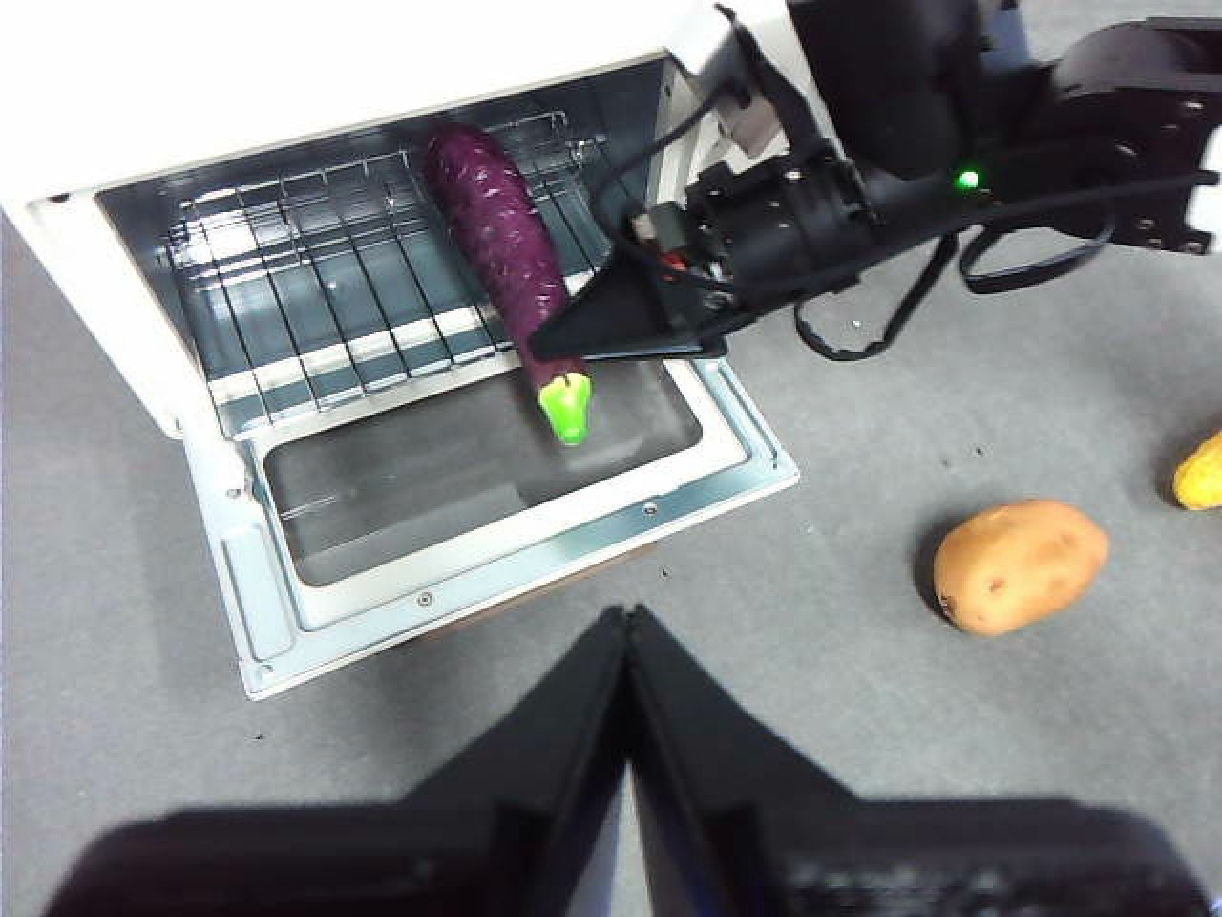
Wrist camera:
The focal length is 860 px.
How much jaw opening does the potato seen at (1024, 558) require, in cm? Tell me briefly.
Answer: Something like 5.9 cm.
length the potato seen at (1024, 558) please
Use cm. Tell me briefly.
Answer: About 9.1 cm.
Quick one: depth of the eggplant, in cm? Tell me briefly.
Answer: I'd say 47.9 cm.
